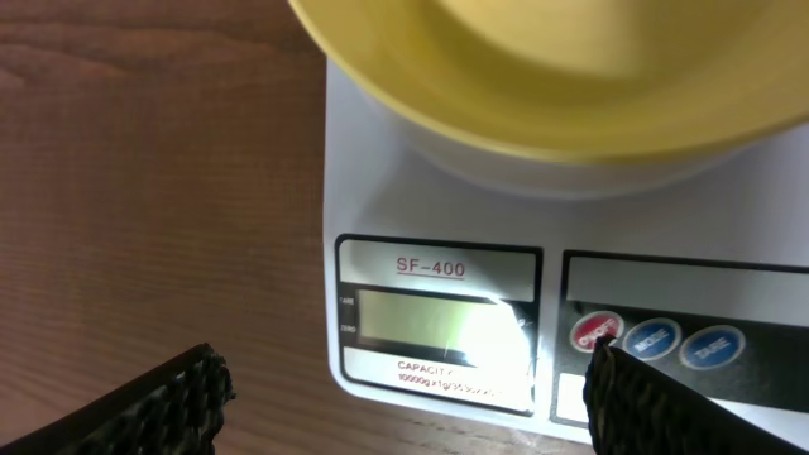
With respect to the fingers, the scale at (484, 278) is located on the right.
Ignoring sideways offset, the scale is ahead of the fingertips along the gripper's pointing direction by 3.6cm.
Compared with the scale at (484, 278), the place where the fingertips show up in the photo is lower.
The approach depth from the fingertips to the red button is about 2.3cm.
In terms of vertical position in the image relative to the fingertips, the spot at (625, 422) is further down.
